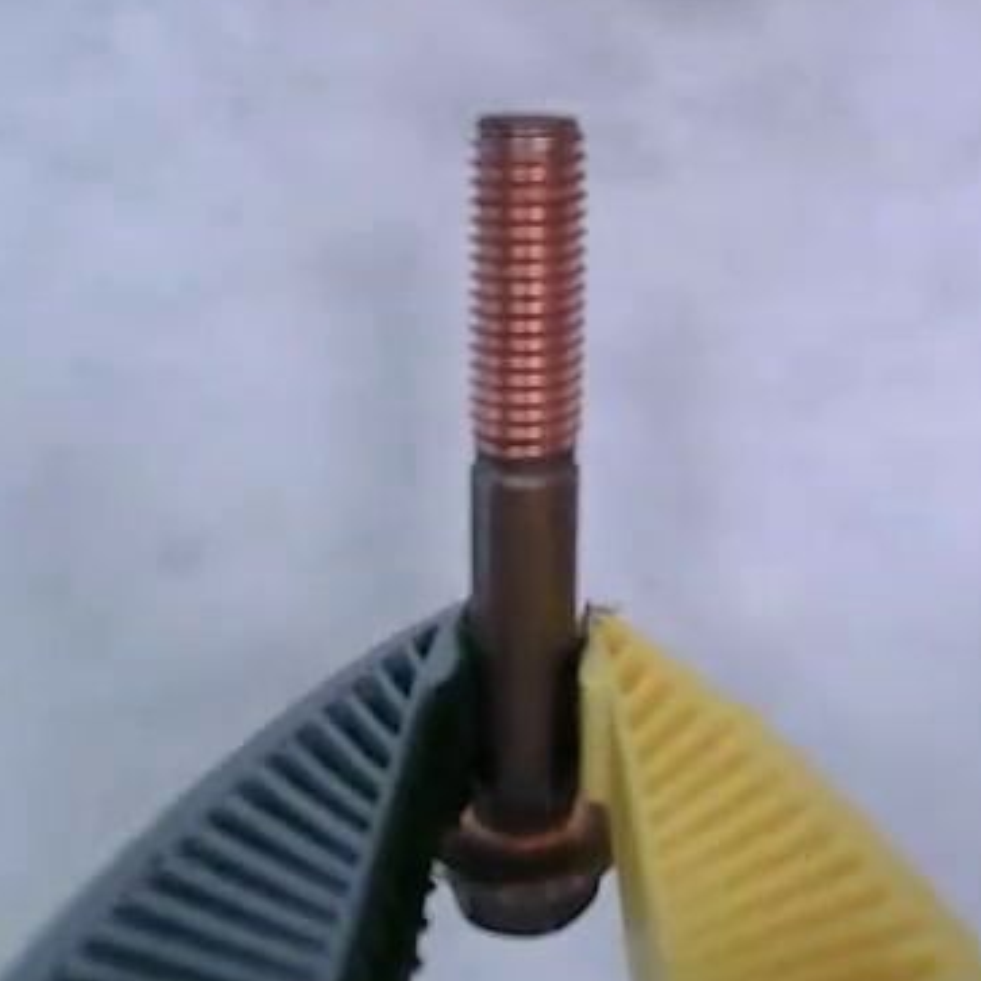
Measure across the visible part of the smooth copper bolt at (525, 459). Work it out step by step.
Physical span ≈ 8.3 cm
Endpoints: (525, 117), (525, 933)
Apparent span = 933 − 117 = 816 px
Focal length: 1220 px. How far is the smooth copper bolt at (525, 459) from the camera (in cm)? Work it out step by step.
Distance = focal length × physical span / apparent span = 1220 × 8.3 / 816 = 12.4 cm
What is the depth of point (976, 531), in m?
0.168
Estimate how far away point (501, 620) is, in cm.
12.1
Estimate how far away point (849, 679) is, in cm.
17.9
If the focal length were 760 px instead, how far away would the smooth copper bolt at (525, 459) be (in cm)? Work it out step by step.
Distance = focal length × physical span / apparent span = 760 × 8.3 / 816 = 7.7 cm
